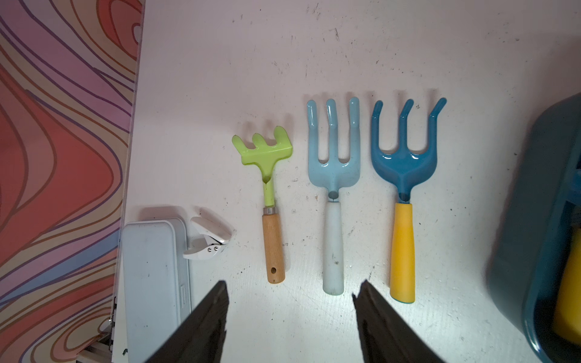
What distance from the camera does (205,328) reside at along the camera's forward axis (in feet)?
0.232

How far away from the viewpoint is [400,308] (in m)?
0.242

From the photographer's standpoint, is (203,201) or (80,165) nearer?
(203,201)

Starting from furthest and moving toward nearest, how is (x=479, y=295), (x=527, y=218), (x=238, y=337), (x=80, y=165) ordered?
(x=80, y=165) > (x=238, y=337) > (x=479, y=295) > (x=527, y=218)

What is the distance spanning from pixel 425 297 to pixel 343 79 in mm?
266

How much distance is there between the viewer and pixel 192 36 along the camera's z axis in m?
0.306

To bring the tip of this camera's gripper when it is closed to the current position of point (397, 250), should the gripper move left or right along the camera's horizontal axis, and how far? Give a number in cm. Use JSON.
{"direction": "right", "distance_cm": 11.9}

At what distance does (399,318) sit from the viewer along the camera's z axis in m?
0.070

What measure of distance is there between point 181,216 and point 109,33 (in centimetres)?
30.9

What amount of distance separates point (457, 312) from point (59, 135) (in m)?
0.564

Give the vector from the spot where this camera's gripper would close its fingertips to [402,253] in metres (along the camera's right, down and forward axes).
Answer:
(0.124, 0.027, 0.130)

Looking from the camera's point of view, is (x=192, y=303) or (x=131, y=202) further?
(x=131, y=202)

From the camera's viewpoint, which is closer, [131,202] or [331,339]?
[331,339]

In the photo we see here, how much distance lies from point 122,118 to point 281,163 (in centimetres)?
31.9

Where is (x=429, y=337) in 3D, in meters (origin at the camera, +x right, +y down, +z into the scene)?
(0.160, 0.173, 0.235)

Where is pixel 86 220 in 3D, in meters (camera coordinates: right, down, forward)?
(-0.338, 0.064, 0.336)

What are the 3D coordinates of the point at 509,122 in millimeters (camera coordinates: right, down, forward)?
(239, -58, 222)

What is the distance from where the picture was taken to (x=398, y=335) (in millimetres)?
63

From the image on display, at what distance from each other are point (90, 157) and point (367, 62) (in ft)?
1.447

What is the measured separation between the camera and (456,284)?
0.230 meters

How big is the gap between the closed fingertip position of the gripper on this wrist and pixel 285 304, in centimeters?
20.5

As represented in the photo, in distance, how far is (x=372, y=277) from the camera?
0.814 feet

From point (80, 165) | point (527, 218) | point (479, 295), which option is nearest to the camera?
point (527, 218)

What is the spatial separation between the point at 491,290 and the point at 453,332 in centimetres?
6.2

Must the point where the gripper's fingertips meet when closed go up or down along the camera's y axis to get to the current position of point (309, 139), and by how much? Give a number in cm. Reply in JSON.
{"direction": "up", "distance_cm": 9.8}

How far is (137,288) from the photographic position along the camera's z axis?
28.1 centimetres

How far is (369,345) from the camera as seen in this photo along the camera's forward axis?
0.081 m
